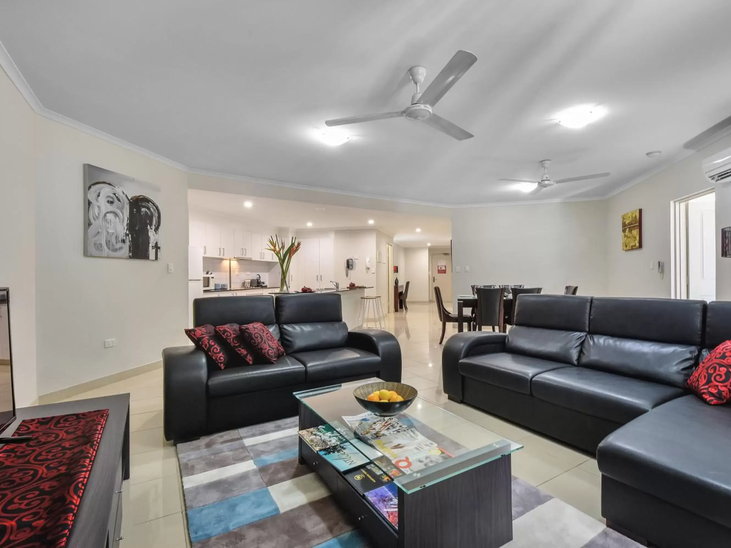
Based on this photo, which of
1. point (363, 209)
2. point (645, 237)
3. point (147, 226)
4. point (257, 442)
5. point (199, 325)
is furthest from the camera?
point (363, 209)

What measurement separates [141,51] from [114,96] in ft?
2.62

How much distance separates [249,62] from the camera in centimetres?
241

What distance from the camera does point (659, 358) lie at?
2104 mm

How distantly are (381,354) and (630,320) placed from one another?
185cm

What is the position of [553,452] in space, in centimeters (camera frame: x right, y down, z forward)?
(115, 109, 207)

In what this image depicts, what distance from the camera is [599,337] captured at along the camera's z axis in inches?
97.6

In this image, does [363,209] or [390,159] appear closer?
[390,159]

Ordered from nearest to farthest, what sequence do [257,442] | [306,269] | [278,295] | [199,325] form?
[257,442]
[199,325]
[278,295]
[306,269]

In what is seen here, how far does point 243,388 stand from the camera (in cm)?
242

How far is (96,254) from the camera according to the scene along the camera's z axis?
11.5 ft

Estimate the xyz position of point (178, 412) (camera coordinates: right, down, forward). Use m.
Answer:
(-1.19, 0.88, 2.24)

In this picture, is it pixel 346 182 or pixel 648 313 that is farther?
pixel 346 182

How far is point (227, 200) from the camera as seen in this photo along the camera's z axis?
19.7ft

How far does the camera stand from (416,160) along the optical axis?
4.48 m

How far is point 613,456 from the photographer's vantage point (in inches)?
53.4

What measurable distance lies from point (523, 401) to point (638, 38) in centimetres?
245

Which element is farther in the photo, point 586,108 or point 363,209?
point 363,209

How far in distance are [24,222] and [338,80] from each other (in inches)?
106

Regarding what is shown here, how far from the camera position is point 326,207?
6610 millimetres

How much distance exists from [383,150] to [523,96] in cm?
170

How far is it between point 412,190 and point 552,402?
14.8 feet

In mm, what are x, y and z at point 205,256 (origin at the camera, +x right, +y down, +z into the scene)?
(-3355, -378, 7366)
